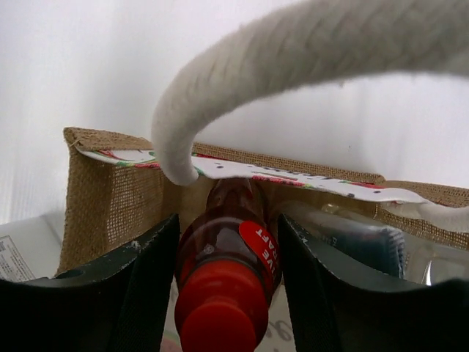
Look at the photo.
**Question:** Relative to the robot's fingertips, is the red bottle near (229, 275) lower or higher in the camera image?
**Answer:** The red bottle near (229, 275) is lower in the camera image.

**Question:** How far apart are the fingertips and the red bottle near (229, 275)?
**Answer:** 0.063 m away.

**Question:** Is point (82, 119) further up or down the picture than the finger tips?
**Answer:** In the picture, point (82, 119) appears further up.

